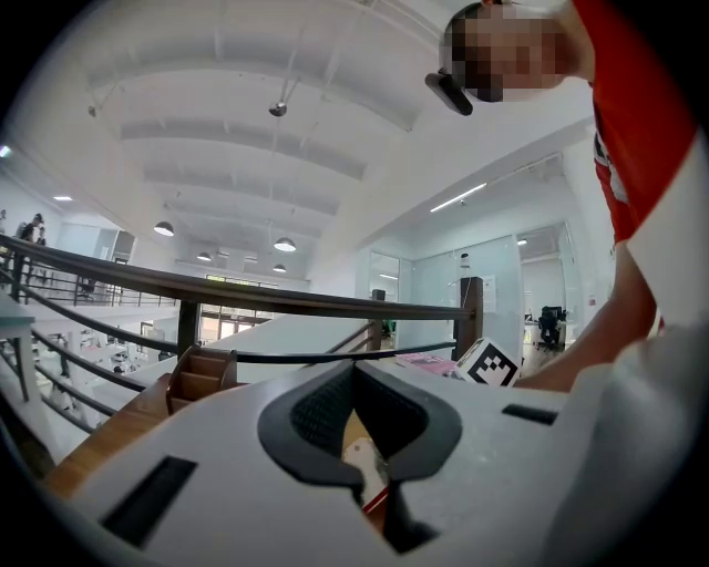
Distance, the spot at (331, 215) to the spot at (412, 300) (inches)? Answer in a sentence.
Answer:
The distance from the spot at (331, 215) to the spot at (412, 300) is 125.7 inches.
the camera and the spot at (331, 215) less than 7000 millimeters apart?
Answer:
Yes
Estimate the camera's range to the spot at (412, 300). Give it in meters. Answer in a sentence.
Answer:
The spot at (412, 300) lies at roughly 4.160 meters from the camera.
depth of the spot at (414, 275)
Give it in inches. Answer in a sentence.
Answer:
Along the camera's viewing axis, the spot at (414, 275) is 165.1 inches out.
